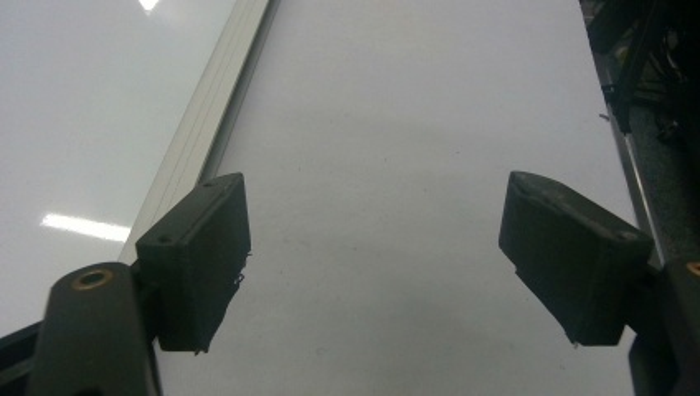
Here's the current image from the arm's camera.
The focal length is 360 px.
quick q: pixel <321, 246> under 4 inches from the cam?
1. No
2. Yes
1.

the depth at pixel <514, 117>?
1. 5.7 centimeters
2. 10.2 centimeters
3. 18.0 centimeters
3.

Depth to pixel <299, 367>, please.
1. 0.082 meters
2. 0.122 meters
2.

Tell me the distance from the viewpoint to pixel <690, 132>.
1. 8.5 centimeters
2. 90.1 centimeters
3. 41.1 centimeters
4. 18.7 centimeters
2.

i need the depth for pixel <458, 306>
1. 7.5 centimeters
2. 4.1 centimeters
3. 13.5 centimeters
3.

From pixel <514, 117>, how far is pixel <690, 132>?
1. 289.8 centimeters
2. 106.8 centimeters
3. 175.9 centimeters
2.

